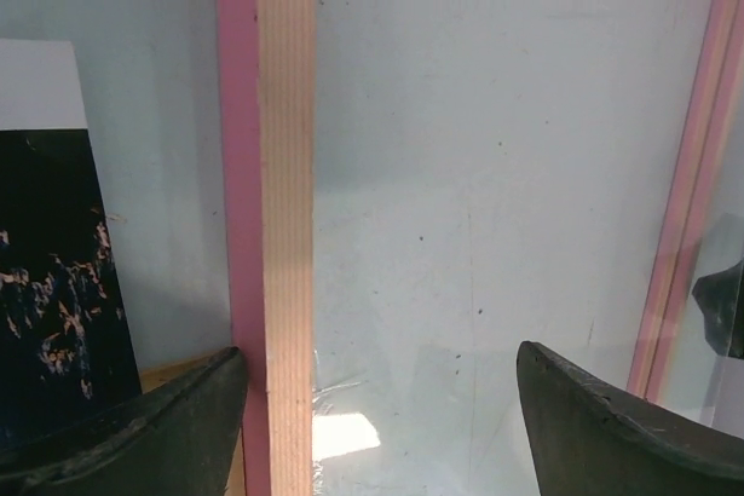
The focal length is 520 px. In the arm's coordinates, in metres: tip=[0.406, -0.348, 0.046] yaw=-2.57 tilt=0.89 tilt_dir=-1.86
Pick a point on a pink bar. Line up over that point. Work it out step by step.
Pink bar: pixel (243, 236)
Where the gripper would land: (312, 321)
Offset right in the picture ≈ -0.025 m
Offset up in the picture ≈ 0.035 m
Picture right, in the arm's axes = (cos(yaw), sin(yaw)) = (cos(-2.57), sin(-2.57)) = (-0.841, -0.541)
Picture up, in the arm's axes = (-sin(yaw), cos(yaw)) = (0.541, -0.841)
Move = offset right * picture right + offset up * picture up = -0.025 * (-0.841, -0.541) + 0.035 * (0.541, -0.841) = (0.040, -0.016) m
Goal = tip + move = (0.406, -0.348) + (0.040, -0.016) = (0.446, -0.364) m
Length of the move = sqrt(0.040^2 + (-0.016)^2) = 0.043 m
Lined up before the move (within 0.02 m)? 0.043 >= 0.02, so no
